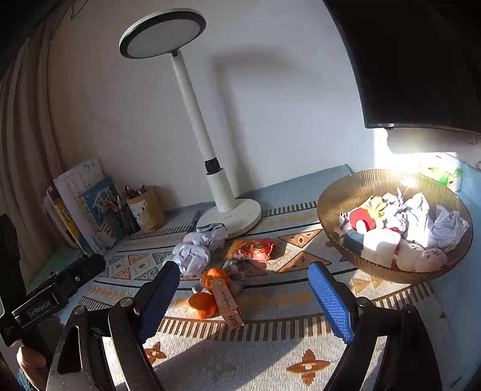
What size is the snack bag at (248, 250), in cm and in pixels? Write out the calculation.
Real size ≈ 7.6 cm
Edges: (228, 250), (272, 250)
Size in the image = 272 - 228 = 44 px
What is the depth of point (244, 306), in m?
0.232
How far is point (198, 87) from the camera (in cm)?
37.9
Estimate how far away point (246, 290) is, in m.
0.256
